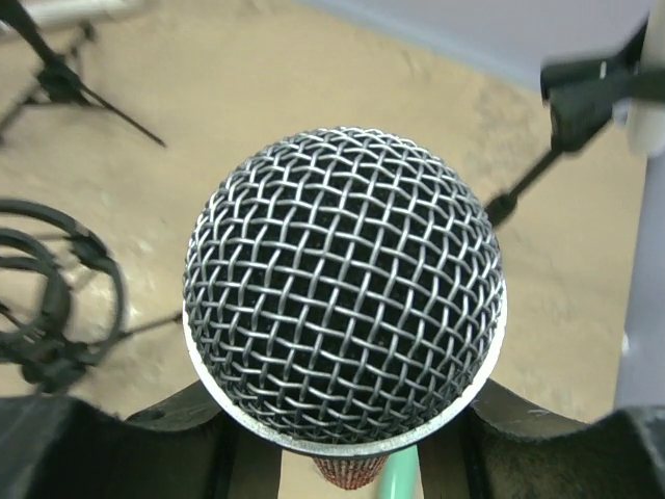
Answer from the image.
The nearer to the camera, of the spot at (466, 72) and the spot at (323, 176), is the spot at (323, 176).
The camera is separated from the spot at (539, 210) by 55.6cm.
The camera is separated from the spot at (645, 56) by 22.2cm.
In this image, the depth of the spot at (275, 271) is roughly 7.1cm.
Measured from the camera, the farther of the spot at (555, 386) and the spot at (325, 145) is the spot at (555, 386).
